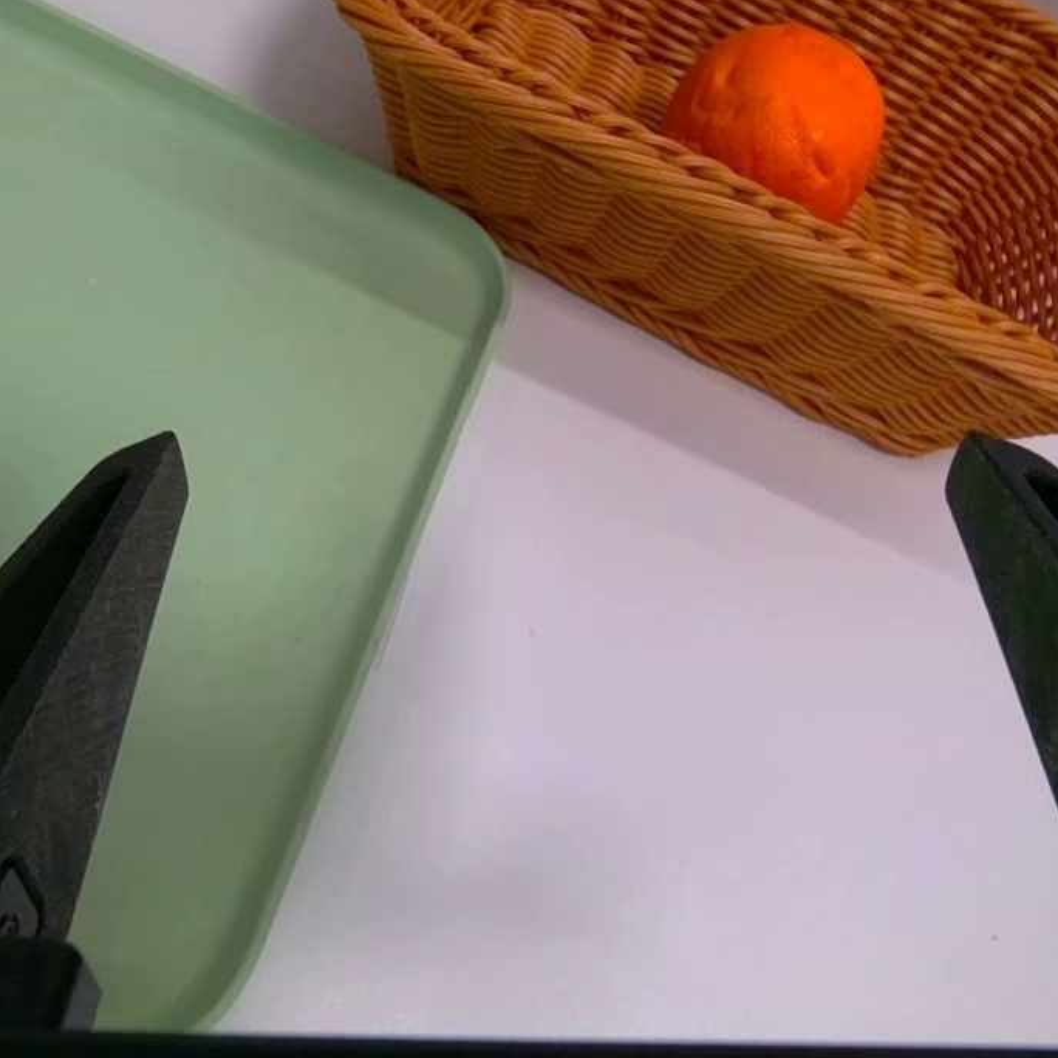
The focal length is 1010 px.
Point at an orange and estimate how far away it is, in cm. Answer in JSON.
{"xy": [774, 109], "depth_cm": 31.2}
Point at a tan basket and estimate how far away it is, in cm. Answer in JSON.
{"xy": [883, 356], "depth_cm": 31.3}
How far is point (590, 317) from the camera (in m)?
0.35
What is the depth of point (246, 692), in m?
0.25
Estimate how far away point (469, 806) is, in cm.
25.6
